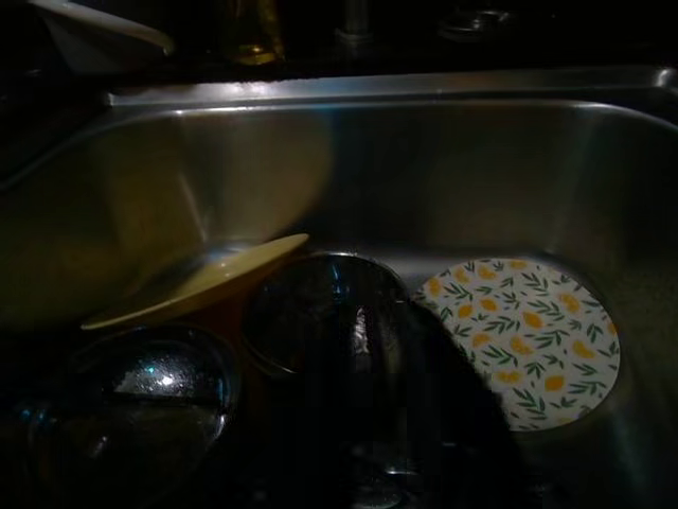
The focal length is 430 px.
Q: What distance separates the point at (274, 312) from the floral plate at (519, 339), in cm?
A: ~22.0 cm
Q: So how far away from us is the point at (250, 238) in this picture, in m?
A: ~0.488 m
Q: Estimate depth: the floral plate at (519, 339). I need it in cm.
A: ~38.0 cm
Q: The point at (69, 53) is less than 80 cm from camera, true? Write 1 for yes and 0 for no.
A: 1
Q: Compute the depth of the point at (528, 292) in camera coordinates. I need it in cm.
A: ~41.1 cm
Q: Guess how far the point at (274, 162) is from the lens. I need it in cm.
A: ~42.7 cm
